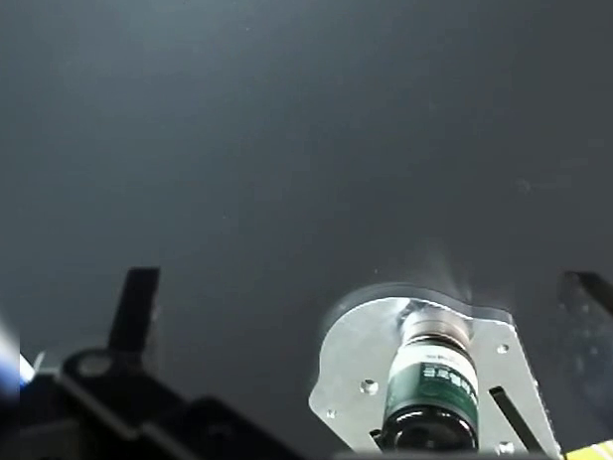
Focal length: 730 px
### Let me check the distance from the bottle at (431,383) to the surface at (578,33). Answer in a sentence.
The distance separating the bottle at (431,383) and the surface at (578,33) is roughly 254 millimetres.

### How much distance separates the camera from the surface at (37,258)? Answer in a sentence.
From the lens, the surface at (37,258) is about 663 millimetres away.

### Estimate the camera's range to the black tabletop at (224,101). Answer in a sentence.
Looking through the camera, the black tabletop at (224,101) is about 567 millimetres away.

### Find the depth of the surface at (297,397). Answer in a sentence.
In this image, the depth of the surface at (297,397) is roughly 674 millimetres.

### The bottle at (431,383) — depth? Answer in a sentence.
From the viewpoint of this photo, the bottle at (431,383) is 510 millimetres away.

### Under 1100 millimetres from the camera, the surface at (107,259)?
yes

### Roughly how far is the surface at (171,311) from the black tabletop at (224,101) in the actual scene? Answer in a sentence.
Going straight from the surface at (171,311) to the black tabletop at (224,101) covers 207 millimetres.

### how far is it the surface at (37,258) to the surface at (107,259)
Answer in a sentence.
The estimated distance from the surface at (107,259) to the surface at (37,258) is 74 millimetres.

